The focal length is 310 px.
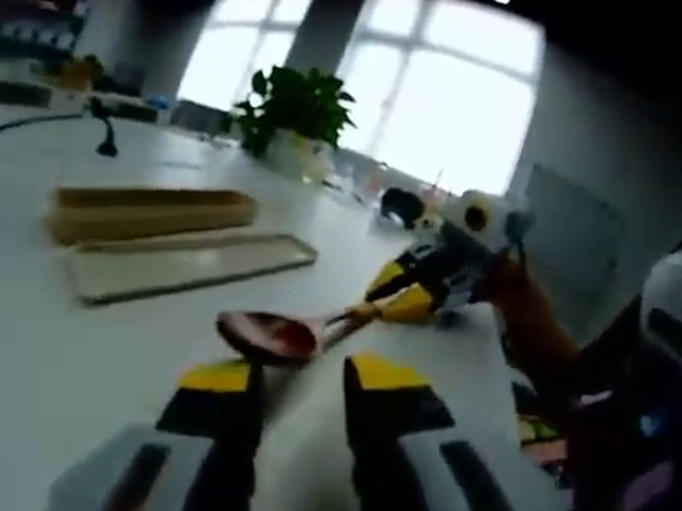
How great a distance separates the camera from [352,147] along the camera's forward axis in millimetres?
2530

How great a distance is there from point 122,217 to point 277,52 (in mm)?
3338

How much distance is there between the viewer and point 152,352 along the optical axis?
12.3 cm

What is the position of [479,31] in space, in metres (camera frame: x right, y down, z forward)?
(1.254, -1.826, 1.912)

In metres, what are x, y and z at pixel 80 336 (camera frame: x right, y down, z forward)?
(-0.119, 0.043, 0.102)

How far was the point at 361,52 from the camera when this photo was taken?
7.731ft

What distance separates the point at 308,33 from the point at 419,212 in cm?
274.0

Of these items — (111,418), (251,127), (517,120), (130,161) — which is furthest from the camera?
(517,120)

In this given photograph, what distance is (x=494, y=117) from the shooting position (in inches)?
79.59

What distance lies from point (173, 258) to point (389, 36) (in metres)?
2.87

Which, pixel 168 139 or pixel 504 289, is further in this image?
pixel 168 139

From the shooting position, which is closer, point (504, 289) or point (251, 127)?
point (504, 289)

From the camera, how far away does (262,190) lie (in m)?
0.56

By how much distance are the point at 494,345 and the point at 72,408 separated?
0.35 metres

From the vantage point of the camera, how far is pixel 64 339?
9.5 centimetres

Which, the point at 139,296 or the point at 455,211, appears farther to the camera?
the point at 455,211

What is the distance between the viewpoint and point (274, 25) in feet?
8.77

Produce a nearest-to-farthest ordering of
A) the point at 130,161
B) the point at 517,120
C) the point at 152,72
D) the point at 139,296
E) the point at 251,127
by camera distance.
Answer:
1. the point at 139,296
2. the point at 130,161
3. the point at 251,127
4. the point at 517,120
5. the point at 152,72

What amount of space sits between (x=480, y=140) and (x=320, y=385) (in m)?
2.43

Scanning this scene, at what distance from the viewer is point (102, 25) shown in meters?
2.45

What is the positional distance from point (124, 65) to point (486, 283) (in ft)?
11.50

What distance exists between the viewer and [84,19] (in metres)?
2.14

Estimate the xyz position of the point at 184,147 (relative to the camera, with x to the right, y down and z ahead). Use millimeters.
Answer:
(-404, -276, 694)
